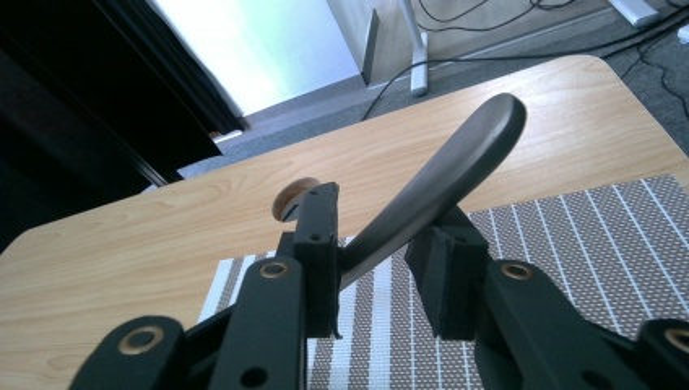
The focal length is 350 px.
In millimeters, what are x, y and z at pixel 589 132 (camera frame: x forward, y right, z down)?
(221, 155, -39)

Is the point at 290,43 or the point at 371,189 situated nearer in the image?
the point at 371,189

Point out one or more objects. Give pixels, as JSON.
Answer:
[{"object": "knife", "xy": [439, 182]}]

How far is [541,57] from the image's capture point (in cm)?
127.3

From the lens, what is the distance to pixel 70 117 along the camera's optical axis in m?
1.370

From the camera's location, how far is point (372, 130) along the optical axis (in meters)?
0.326

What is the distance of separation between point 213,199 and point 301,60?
1.470 m

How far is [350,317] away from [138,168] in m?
1.560

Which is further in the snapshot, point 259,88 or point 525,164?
point 259,88

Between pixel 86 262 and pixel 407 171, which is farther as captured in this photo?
pixel 86 262

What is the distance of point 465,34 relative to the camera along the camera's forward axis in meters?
1.603

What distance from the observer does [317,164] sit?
32.8cm

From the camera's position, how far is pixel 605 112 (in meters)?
0.225

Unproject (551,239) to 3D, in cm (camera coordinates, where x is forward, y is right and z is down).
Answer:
(18.7, 11.0, 2.4)

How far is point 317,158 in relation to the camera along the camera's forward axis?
0.336 meters

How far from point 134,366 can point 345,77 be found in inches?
69.90

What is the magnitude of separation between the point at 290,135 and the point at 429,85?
696 millimetres

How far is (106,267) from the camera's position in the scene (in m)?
0.376
